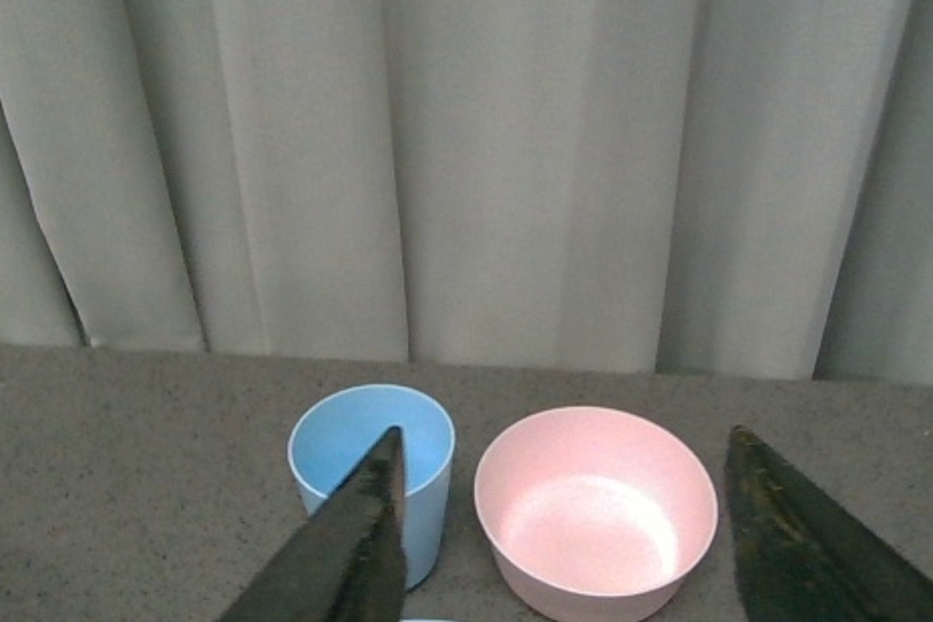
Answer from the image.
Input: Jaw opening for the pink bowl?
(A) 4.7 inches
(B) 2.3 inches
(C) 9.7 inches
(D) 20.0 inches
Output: (A) 4.7 inches
